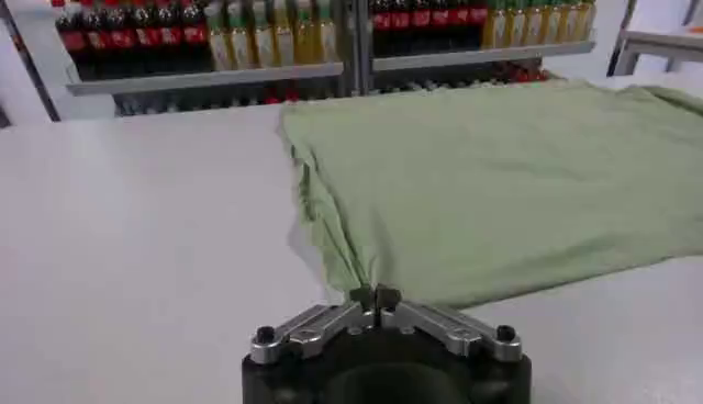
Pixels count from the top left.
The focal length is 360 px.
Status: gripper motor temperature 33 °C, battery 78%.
Q: What's the camera's distance to point [519, 160]?
A: Point [519, 160] sits about 398 millimetres away.
Q: How far into the scene is point [347, 132], counting from the camera?
A: The camera is 485 millimetres from point [347, 132].
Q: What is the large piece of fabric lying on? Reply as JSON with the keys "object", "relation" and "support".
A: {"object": "fabric", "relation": "on", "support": "white table"}
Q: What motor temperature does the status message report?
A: 33 °C
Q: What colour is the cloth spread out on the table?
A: The cloth is light green.
Q: closer to camera: the spot at [505, 187] or point [467, 92]?
A: Looks like the spot at [505, 187].
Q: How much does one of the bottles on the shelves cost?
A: Can't tell from the photo.
